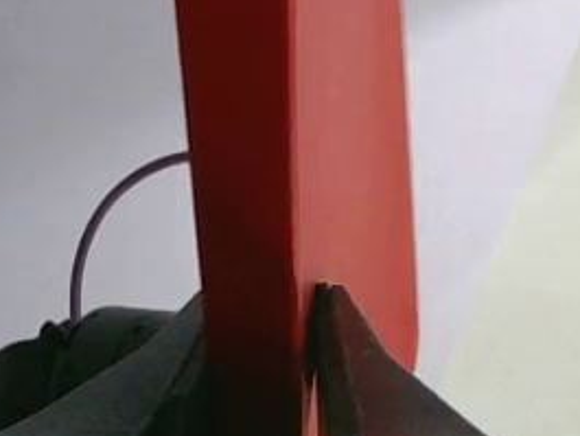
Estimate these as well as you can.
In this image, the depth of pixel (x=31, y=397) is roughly 432 mm.
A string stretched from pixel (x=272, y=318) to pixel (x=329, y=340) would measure 8 mm.
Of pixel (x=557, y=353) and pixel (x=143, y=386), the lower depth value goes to pixel (x=143, y=386).
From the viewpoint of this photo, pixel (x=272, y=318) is 112 mm away.
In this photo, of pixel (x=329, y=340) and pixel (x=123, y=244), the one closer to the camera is pixel (x=329, y=340).
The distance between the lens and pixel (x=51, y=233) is 813 mm.
